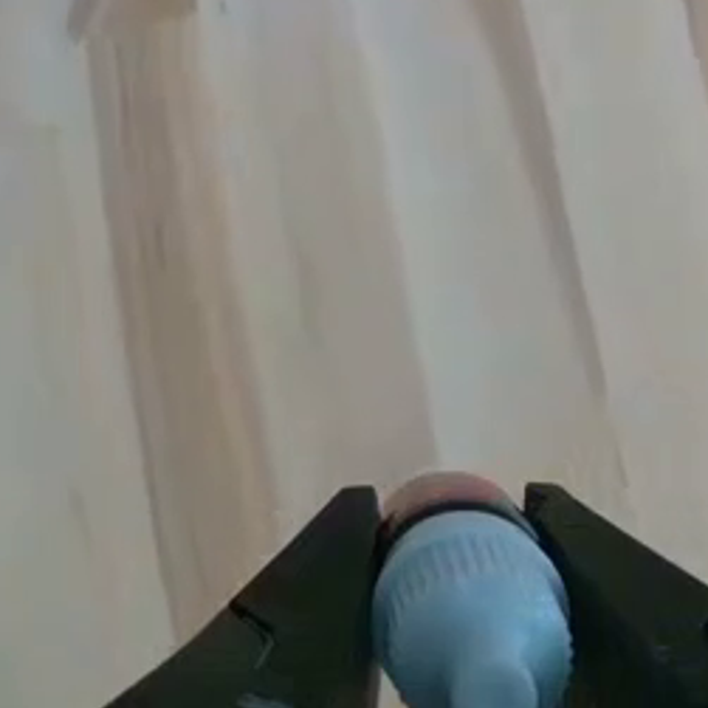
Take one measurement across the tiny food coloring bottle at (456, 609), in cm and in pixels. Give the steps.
Physical span: about 1.6 cm
Edges: (373, 609), (568, 609)
Apparent span = 568 - 373 = 195 px
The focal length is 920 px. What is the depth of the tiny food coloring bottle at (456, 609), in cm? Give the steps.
Distance from the camera = focal length * physical span / apparent span = 920 * 1.6 / 195 = 7.5 cm
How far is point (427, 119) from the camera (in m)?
0.254
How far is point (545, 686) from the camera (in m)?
0.071
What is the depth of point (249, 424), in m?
0.245
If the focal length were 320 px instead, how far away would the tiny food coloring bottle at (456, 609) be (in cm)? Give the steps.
Distance from the camera = focal length * physical span / apparent span = 320 * 1.6 / 195 = 2.6 cm
